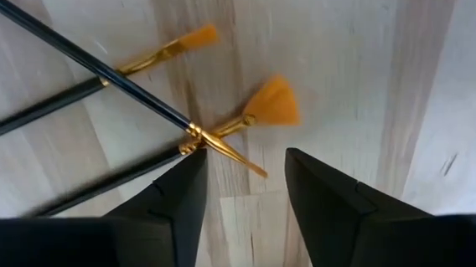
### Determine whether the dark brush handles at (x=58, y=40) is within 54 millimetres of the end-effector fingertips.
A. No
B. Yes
A

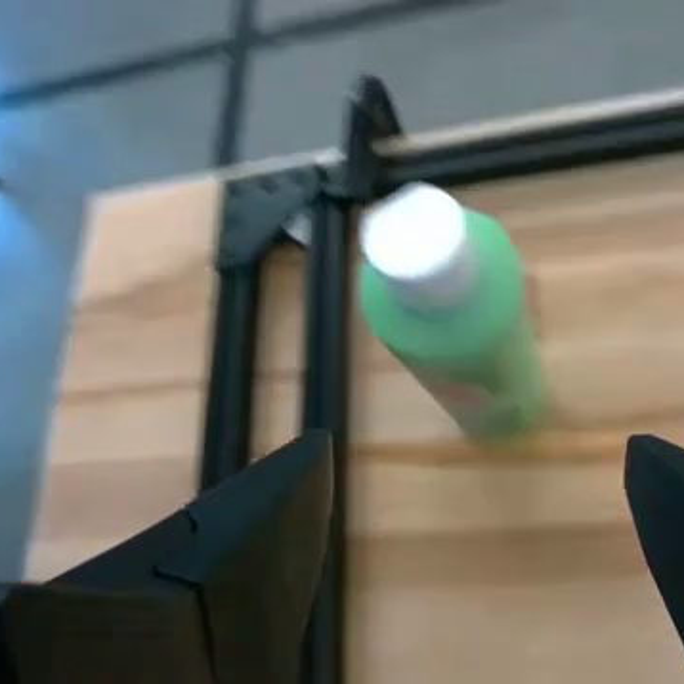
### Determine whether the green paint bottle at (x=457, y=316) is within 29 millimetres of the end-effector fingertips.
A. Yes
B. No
B

